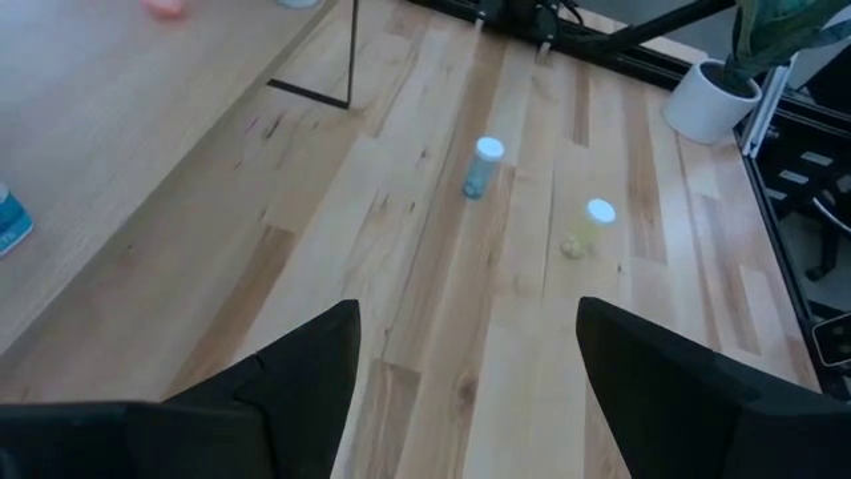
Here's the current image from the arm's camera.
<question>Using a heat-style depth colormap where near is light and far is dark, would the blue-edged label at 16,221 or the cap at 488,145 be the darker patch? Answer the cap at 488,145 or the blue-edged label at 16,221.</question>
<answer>the cap</answer>
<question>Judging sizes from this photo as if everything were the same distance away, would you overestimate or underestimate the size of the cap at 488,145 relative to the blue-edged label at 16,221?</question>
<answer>underestimate</answer>
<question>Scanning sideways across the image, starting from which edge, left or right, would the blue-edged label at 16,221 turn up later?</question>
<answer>right</answer>
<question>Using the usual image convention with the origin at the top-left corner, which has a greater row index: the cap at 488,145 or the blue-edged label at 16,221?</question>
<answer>the blue-edged label</answer>
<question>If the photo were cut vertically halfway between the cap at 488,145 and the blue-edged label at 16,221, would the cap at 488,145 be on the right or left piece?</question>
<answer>right</answer>
